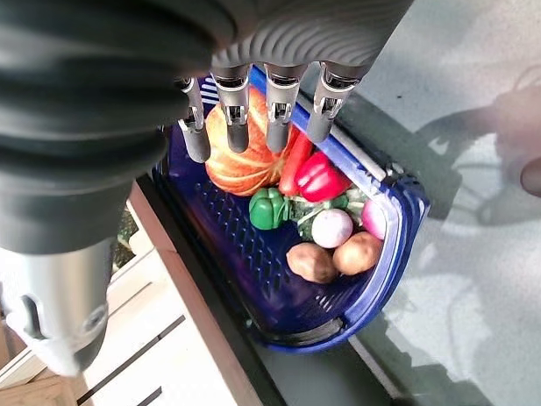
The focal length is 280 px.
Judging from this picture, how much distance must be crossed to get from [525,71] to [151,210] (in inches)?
25.94

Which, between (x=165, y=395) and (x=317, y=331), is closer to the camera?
(x=317, y=331)

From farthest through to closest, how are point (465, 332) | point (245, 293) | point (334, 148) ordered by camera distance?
point (465, 332)
point (245, 293)
point (334, 148)

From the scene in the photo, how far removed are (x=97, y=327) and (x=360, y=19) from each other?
10.6 cm

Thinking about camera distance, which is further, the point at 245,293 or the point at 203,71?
the point at 245,293

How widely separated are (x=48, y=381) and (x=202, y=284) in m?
0.364

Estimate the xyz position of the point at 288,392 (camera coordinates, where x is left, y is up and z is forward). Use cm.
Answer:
(-2.5, -27.1, 39.4)

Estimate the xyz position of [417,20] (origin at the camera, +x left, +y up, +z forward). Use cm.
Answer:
(-27.2, 33.7, 55.1)

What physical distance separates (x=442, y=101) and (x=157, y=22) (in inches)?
24.23

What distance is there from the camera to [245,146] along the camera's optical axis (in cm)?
18.2

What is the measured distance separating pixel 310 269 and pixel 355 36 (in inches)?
17.65

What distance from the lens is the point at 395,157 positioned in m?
0.597

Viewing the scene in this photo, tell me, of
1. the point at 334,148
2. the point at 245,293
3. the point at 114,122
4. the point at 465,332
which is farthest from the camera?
the point at 465,332

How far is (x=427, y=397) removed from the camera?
650 mm

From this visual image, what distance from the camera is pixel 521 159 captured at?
1.625 ft

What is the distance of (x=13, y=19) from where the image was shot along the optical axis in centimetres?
3.6

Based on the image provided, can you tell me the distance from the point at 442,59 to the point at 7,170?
2.172 ft

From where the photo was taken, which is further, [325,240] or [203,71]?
[325,240]

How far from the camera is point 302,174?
18.41 inches

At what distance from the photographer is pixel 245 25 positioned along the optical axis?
6.4cm

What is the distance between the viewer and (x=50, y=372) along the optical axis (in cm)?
48.6

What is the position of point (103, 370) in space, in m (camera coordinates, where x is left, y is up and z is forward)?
(0.327, -0.329, 0.527)

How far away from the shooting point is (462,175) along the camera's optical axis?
1.776 feet
